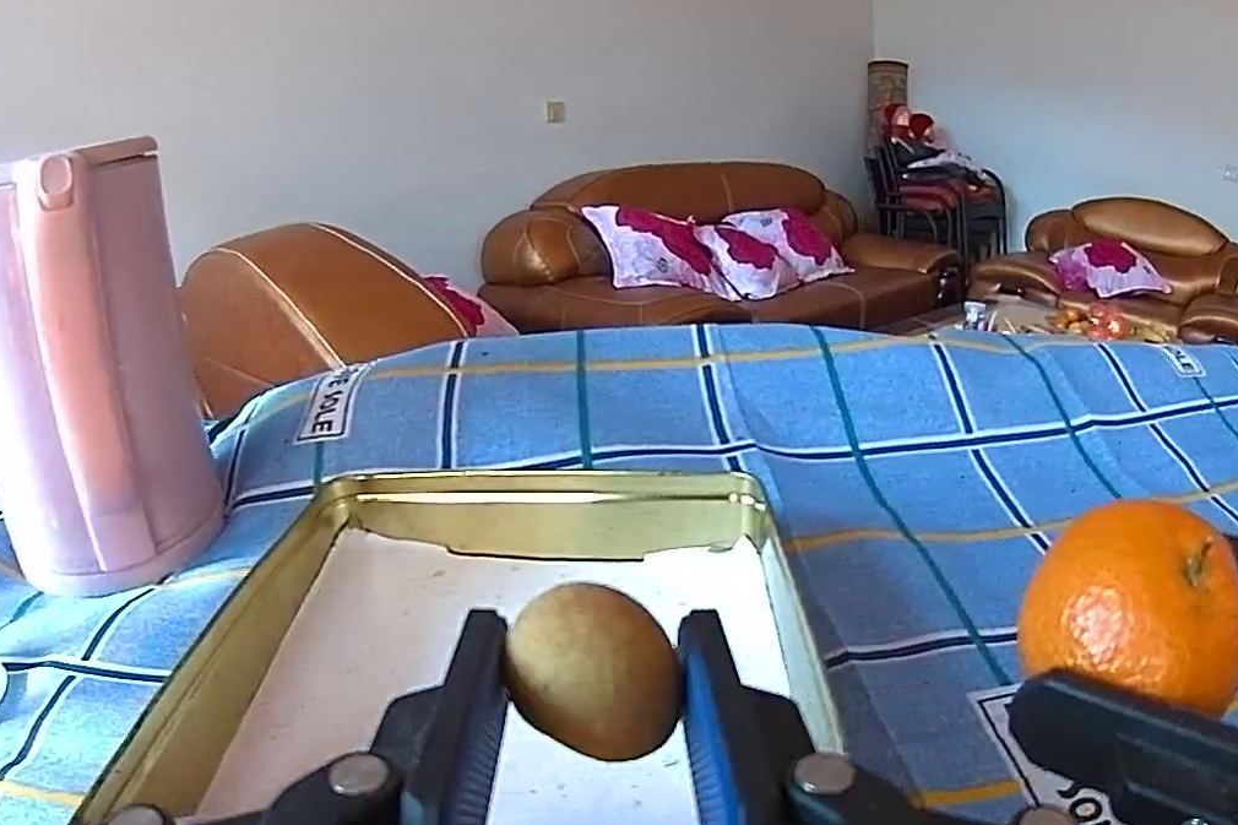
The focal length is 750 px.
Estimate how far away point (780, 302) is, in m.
2.590
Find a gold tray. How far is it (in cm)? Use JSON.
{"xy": [588, 515], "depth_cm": 33.7}
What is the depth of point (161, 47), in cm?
183.3
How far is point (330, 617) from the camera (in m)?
0.296
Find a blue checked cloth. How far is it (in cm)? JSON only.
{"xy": [922, 471], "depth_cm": 40.1}
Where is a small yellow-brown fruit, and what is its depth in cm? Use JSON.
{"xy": [588, 665], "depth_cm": 10.4}
